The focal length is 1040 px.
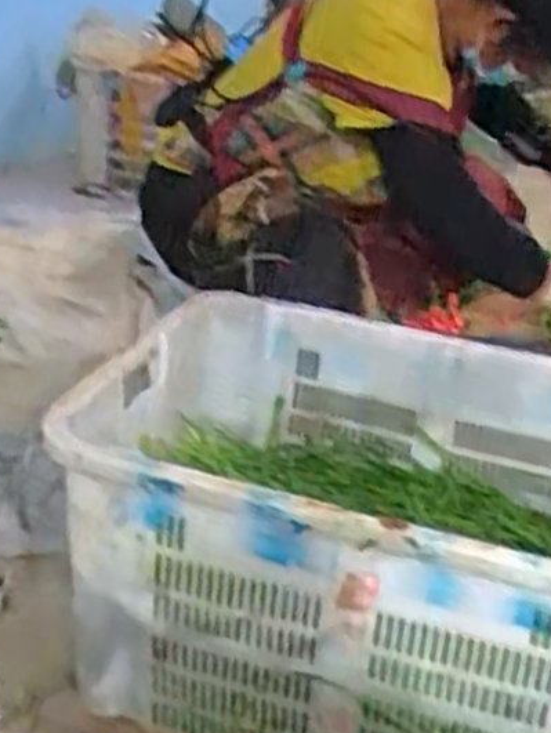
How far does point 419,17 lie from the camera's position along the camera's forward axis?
4.117 ft

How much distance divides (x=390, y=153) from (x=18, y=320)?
3.024 ft

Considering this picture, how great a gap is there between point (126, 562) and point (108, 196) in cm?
164.4

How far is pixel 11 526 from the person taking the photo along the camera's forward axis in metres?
1.50

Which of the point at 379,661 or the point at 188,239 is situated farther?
the point at 188,239

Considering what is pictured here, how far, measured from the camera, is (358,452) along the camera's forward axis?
1.39m

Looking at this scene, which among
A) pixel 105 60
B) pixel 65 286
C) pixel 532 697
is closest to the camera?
pixel 532 697

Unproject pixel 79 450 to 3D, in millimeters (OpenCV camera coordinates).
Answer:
(-181, 77, 991)

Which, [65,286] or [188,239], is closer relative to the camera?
[188,239]

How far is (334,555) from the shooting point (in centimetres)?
95.7

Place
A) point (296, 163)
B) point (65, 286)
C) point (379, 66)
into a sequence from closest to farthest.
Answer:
point (379, 66), point (296, 163), point (65, 286)

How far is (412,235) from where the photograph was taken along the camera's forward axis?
1.49 meters

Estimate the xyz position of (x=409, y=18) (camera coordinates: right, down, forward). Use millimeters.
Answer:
(166, -434, 1264)

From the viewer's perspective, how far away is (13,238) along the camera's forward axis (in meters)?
2.19

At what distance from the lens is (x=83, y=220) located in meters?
2.52

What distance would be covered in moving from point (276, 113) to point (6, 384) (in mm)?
769

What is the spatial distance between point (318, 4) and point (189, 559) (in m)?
0.83

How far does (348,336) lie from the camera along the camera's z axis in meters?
1.32

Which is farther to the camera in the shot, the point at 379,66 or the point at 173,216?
the point at 173,216

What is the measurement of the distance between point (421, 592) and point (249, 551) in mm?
165

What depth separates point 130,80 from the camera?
8.026 feet

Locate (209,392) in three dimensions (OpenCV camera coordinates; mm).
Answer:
(-88, 34, 1407)

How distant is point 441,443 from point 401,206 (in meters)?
0.35
